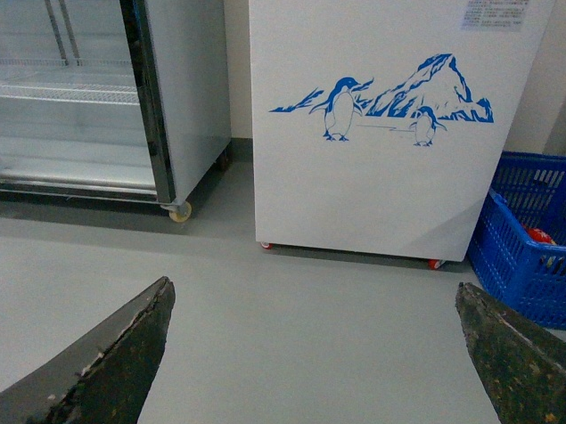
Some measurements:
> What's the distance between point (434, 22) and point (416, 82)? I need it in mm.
100 millimeters.
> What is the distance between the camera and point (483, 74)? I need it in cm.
64.0 centimeters.
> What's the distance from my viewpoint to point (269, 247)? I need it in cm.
95.2 centimeters.
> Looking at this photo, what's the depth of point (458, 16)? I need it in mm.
606 millimeters.
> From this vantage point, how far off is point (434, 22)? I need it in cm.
61.6 centimeters.
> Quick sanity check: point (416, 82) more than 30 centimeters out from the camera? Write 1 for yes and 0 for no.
1
